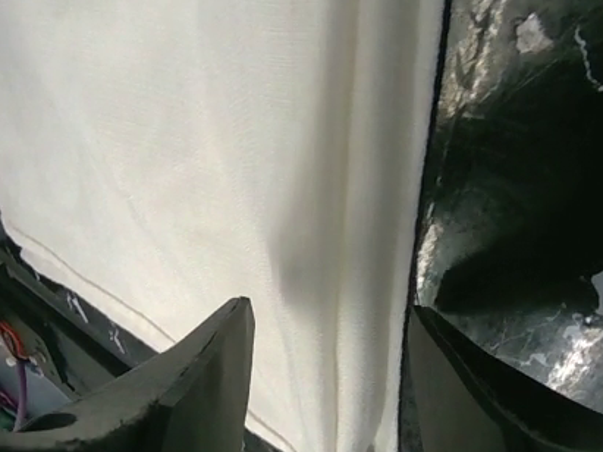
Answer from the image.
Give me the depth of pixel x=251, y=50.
131 mm
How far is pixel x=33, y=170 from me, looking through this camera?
269 mm
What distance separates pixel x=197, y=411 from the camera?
93 mm
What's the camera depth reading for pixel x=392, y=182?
128 mm
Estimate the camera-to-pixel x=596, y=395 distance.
129 mm
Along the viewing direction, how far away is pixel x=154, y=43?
158 mm
